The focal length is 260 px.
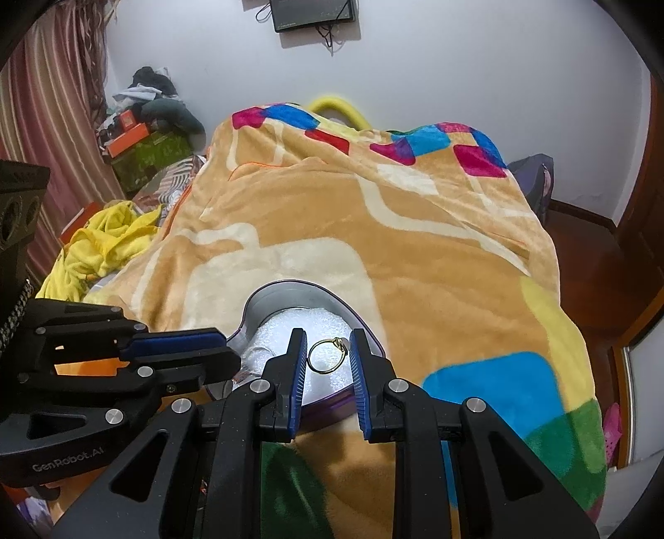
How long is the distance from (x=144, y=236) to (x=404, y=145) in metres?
0.67

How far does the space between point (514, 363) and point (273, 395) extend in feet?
0.51

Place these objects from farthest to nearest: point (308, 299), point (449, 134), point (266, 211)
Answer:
point (449, 134)
point (266, 211)
point (308, 299)

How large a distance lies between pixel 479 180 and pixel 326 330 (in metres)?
0.49

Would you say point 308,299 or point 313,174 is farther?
point 313,174

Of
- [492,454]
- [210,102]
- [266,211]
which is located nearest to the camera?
[492,454]

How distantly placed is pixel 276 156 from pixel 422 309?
43.9cm

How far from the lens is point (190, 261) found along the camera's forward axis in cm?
24.5

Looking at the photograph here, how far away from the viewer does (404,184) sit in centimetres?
45.3

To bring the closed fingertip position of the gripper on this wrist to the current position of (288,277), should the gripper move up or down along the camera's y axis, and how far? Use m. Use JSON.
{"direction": "up", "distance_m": 0.034}

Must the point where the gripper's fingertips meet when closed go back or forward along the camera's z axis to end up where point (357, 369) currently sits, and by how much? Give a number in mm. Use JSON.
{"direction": "back", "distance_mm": 36}

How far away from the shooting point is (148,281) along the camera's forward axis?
0.752 feet

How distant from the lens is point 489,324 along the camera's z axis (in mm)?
152

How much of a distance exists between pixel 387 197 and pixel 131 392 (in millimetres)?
274

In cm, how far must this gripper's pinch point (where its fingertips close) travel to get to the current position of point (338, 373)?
1.8

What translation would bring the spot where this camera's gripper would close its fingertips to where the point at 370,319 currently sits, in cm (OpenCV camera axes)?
(3.2, -0.5, 5.0)

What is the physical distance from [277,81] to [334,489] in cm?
157.3

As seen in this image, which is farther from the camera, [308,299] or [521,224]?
[521,224]

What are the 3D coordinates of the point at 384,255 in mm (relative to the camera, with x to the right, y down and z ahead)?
(53, -16, 218)

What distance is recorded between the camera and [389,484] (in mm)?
96

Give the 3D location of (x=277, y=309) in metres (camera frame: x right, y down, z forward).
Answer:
(-0.032, 0.025, 0.176)

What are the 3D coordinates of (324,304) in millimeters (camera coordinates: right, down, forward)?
(1, 20, 169)

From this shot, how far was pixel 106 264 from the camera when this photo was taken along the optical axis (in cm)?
45.5

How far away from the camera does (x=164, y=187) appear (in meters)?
0.92

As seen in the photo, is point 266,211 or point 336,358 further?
point 266,211

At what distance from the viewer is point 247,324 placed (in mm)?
159

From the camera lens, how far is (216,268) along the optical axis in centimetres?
24.0
